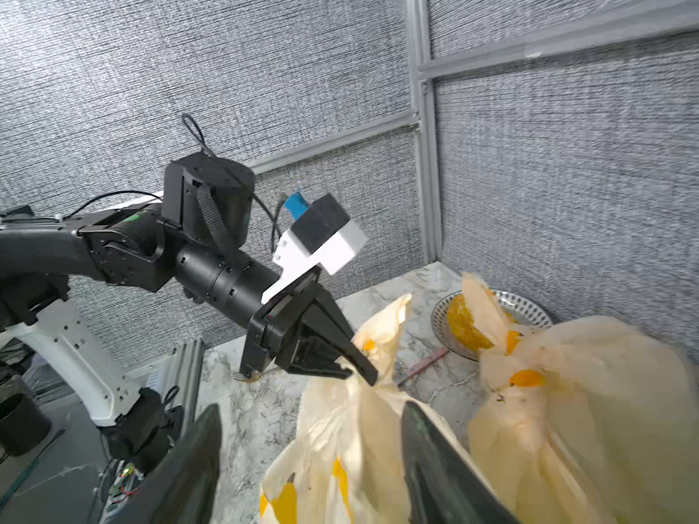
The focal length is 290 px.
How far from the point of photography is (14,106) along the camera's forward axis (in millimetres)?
483

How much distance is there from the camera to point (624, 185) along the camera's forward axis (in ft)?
1.526

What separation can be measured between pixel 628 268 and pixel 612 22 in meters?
0.315

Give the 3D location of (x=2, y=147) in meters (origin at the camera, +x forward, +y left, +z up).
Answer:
(0.498, 0.701, 0.215)

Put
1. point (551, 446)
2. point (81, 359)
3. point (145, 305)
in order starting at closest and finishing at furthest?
1. point (551, 446)
2. point (81, 359)
3. point (145, 305)

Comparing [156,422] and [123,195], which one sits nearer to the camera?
[156,422]

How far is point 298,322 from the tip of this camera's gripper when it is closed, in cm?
13.7

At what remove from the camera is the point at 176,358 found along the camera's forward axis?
75.3cm

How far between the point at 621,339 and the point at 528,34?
0.396 meters

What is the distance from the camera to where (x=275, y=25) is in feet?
1.967

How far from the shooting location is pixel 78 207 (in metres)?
0.583

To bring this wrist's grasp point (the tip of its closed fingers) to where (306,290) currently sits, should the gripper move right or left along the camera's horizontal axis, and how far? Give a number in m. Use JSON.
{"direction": "left", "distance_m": 0.026}

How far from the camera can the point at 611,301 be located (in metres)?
0.539

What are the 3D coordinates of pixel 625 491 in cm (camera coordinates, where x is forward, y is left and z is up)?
(28.6, -23.0, -18.0)

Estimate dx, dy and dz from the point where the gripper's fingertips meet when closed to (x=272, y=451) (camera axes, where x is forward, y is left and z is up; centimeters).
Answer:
(41.4, 12.5, -26.2)

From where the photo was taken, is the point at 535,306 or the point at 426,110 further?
the point at 426,110

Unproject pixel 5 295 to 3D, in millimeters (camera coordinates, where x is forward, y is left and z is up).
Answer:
(294, 403, -38)

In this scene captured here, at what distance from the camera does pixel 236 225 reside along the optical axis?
0.241 meters

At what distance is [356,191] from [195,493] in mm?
782

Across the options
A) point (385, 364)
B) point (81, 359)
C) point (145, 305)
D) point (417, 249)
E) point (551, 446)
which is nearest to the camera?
point (385, 364)

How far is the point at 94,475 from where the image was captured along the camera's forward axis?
51.0 centimetres

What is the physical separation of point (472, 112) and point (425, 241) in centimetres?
37.1

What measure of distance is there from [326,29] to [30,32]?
0.570 metres

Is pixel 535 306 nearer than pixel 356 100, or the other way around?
pixel 535 306

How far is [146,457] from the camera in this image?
0.473m

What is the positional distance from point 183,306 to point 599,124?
0.919 m

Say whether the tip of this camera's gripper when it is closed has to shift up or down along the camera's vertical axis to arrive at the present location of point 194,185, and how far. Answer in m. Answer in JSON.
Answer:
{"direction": "up", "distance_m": 0.105}
